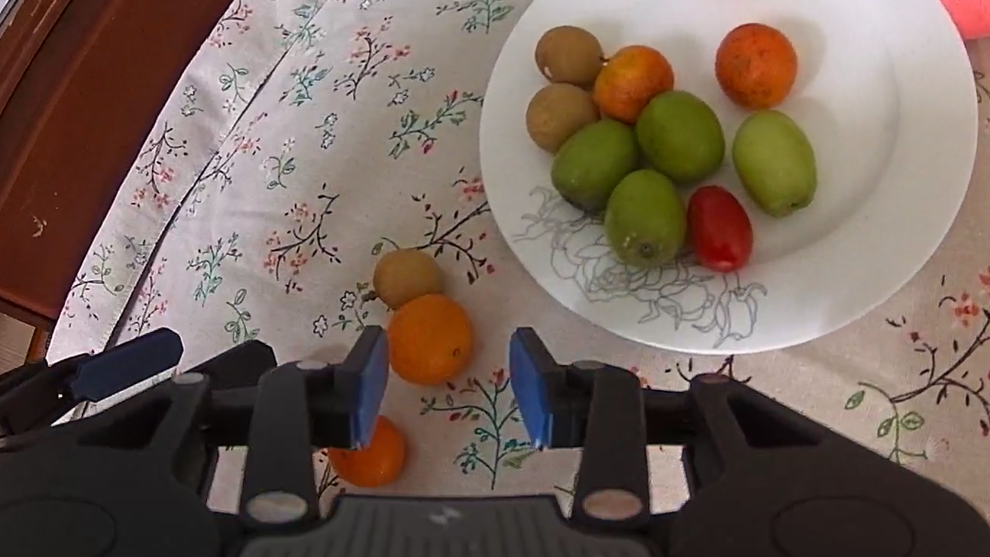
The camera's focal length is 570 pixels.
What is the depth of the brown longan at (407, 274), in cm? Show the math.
True size ≈ 2.8 cm
Edges: (372, 288), (437, 263)
Apparent size = √((437 − 372)² + (288 − 263)²) = 70 px
Distance from the camera = focal length × true size ÷ apparent size = 570 × 2.8 ÷ 70 = 22.8 cm
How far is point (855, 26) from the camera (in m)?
0.17
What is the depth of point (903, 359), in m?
0.13
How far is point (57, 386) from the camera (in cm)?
18.3
